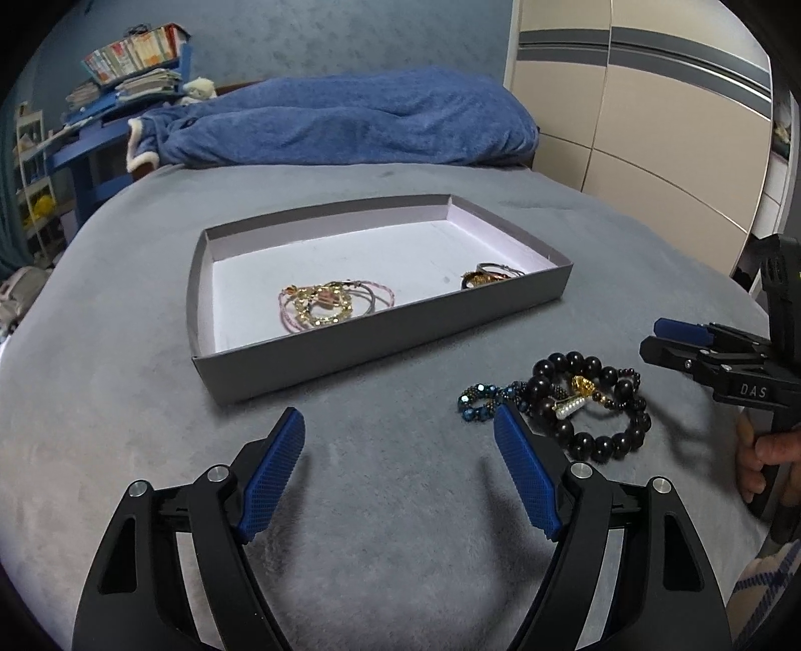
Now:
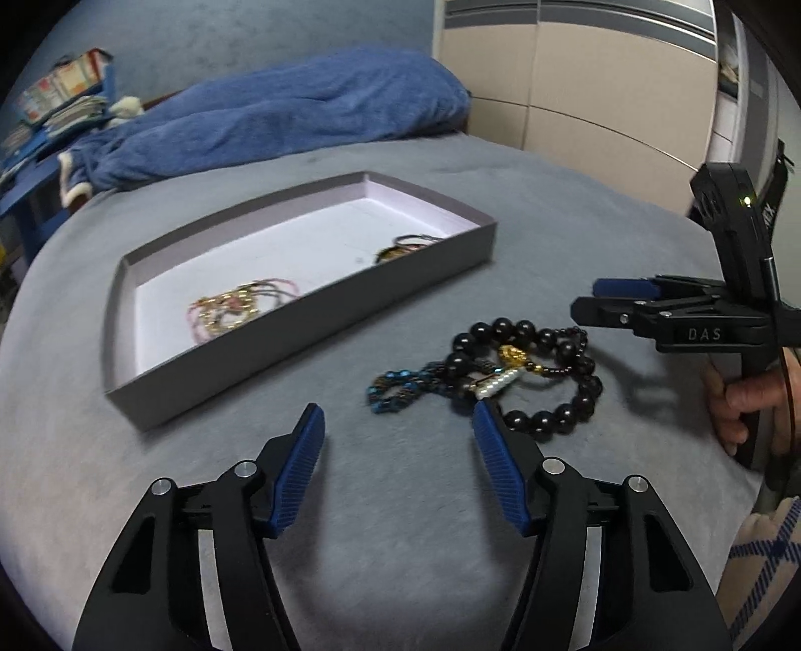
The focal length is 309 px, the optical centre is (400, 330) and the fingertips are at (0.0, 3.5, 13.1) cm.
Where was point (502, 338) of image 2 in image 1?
[573, 370]
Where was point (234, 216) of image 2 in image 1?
[318, 215]
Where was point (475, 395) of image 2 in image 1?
[555, 415]
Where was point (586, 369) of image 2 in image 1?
[639, 406]
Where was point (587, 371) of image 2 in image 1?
[640, 408]
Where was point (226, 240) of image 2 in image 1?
[310, 235]
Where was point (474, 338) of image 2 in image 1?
[554, 365]
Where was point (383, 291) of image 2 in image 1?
[470, 313]
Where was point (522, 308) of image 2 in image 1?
[587, 347]
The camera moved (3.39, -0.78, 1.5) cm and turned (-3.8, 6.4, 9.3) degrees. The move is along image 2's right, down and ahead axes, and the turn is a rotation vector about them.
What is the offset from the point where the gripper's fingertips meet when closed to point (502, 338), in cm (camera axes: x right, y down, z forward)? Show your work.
In image 1: (573, 370)
Lens distortion: too large to triangulate
Estimated depth ≈ 16.6 cm
Right of the camera ≈ 5.7 cm
Down from the camera ≈ 0.5 cm
Offset = (right, down, depth) - fingertips = (5.7, 0.5, 16.6) - (0.0, 3.5, 13.1) = (5.7, -3.0, 3.5) cm
Between the fingers? no
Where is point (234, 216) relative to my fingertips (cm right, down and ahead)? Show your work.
In image 1: (318, 215)
Lens distortion: too large to triangulate
Estimated depth ≈ 25.8 cm
Right of the camera ≈ -16.5 cm
Down from the camera ≈ -11.3 cm
Offset = (right, down, depth) - fingertips = (-16.5, -11.3, 25.8) - (0.0, 3.5, 13.1) = (-16.5, -14.8, 12.7) cm
Between the fingers? no
